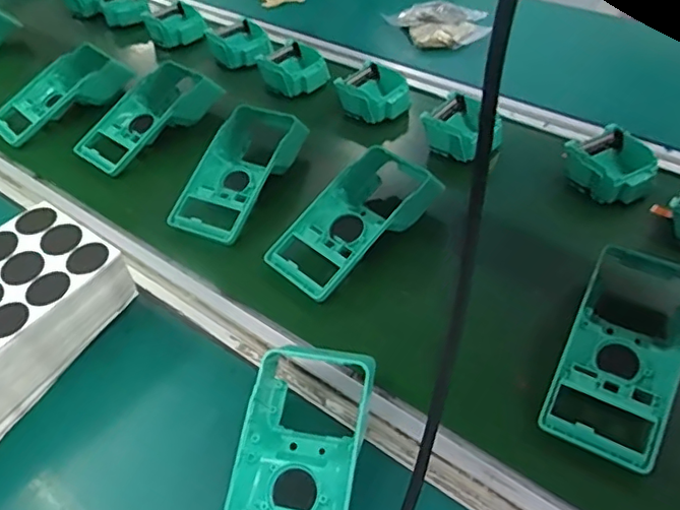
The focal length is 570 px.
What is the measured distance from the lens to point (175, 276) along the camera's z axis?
558 millimetres

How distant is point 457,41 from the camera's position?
823 mm

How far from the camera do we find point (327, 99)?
79.0 centimetres

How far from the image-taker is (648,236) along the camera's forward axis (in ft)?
1.868

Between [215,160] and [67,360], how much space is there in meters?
0.268

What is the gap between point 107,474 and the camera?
42.6cm

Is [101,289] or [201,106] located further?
[201,106]

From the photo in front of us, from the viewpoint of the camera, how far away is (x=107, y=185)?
67.2 centimetres

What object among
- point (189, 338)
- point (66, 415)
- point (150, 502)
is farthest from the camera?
point (189, 338)

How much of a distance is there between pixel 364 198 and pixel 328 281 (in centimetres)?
13.1

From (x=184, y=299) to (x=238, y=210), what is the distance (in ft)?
0.374

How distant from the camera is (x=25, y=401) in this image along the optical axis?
18.11 inches

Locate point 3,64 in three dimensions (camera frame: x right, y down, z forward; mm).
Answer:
(-577, -327, 983)

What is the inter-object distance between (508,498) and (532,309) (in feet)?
0.536

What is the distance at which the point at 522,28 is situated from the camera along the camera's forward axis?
1032 millimetres

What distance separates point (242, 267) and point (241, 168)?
5.16 inches

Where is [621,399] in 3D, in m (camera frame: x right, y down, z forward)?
(0.213, 0.110, 0.435)

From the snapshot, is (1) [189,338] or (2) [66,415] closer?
(2) [66,415]

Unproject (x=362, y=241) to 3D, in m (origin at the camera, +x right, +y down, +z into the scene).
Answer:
(0.021, -0.013, 0.552)

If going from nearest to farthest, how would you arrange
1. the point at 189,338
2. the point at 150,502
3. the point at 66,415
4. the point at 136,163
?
the point at 150,502
the point at 66,415
the point at 189,338
the point at 136,163

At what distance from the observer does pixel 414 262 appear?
1.851 ft

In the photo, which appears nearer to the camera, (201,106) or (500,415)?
(500,415)

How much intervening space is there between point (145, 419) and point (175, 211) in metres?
0.236
